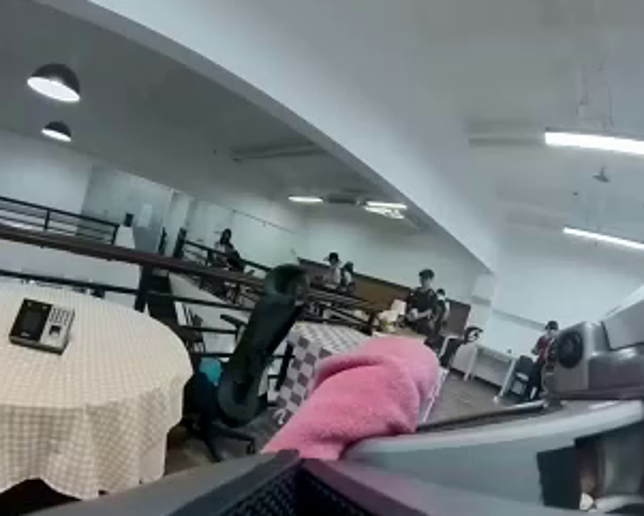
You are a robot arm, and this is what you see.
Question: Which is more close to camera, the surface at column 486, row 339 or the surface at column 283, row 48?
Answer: the surface at column 283, row 48

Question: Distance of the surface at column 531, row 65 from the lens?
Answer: 2.91 meters

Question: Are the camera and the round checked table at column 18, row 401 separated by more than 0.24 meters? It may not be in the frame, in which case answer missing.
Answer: yes

